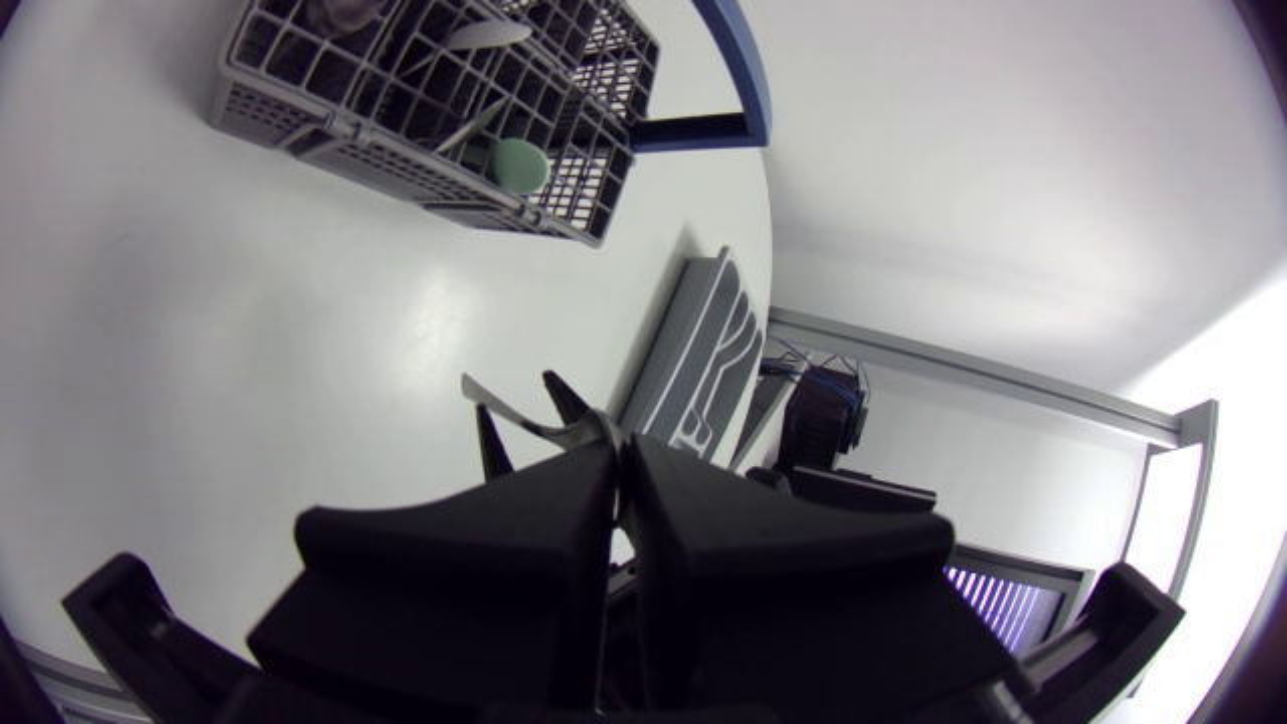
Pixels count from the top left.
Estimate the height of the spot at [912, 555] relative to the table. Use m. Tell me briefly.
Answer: It's 0.289 m up.
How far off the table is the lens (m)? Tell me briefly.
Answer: The camera is at 0.279 m.
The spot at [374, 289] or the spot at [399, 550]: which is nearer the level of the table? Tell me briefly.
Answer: It's the spot at [374, 289].
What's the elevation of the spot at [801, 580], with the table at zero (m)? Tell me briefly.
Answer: Its height is 0.278 m.
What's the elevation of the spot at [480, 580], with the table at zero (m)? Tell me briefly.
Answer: Its height is 0.253 m.
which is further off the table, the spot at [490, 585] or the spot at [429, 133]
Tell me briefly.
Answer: The spot at [490, 585] is higher.
